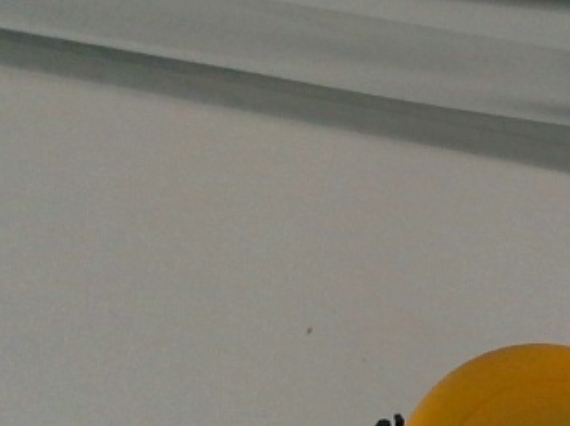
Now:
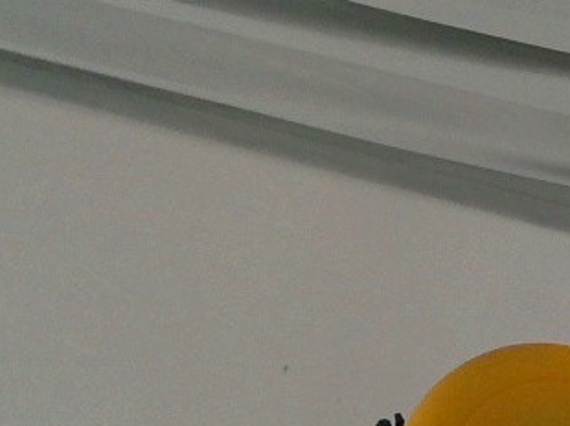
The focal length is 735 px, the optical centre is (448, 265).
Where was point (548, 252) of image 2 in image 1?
[568, 197]
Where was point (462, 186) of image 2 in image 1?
[475, 135]
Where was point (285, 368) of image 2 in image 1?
[309, 330]
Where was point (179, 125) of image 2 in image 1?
[184, 93]
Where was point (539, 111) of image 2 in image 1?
[549, 50]
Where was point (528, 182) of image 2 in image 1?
[543, 127]
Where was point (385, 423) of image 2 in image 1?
on the gripper
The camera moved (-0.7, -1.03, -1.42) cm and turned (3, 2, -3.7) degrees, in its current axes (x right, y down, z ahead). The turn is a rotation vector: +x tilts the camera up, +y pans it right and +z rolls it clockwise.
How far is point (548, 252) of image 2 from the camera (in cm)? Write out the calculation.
Match in image 1: (568, 197)
Lens distortion: small
Corrected for the turn = (568, 197) rotated by (-3, -2, 3.7) degrees = (544, 243)
Shift in y = 243 - 252 = -9 px, too small to triangulate
Depth by eye ≈ 88.5 cm
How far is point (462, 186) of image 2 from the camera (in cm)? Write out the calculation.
Match in image 1: (475, 135)
Lens distortion: small
Corrected for the turn = (475, 135) rotated by (-3, -2, 3.7) degrees = (456, 176)
Shift in y = 176 - 186 = -10 px
Pixels from centre = 176 - 265 = -89 px
Depth = (focal length · move down - pixels from centre · move ahead) / shift = (735 · (-1.03) - (-89) · (-1.42)) / (-10) = (-757.05 - 126.38) / (-10) = -883.43 / (-10) = 88.3 cm
